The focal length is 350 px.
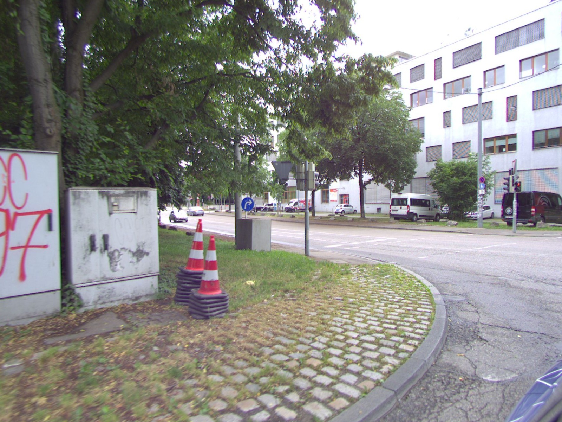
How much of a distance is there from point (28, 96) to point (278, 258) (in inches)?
276

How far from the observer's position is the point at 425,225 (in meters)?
25.4

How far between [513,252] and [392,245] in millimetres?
4395

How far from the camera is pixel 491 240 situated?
1568 centimetres

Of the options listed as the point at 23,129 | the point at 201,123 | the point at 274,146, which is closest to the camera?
the point at 23,129

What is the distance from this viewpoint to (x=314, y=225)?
100.0ft

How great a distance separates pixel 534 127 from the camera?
36514 millimetres

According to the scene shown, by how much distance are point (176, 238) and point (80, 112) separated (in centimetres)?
1115

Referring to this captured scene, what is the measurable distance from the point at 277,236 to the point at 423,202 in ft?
56.9

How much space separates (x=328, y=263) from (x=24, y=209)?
6864 mm

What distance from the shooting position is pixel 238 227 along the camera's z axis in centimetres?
1414

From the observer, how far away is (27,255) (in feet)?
13.2

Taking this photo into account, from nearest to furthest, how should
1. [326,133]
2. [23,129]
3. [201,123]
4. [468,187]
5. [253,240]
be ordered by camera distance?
1. [23,129]
2. [201,123]
3. [326,133]
4. [253,240]
5. [468,187]

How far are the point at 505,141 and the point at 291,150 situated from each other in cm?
3821

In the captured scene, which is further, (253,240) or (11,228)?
(253,240)

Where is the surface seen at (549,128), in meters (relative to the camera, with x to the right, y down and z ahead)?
(26.64, -7.89, 35.62)

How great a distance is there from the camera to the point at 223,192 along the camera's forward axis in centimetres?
984

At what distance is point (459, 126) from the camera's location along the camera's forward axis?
42.9 metres

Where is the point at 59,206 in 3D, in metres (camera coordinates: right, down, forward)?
(-2.75, -0.05, 4.23)

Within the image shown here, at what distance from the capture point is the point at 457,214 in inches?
1196

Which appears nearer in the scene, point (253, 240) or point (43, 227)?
point (43, 227)

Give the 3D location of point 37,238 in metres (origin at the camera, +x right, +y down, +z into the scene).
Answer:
(-2.92, 0.31, 4.08)
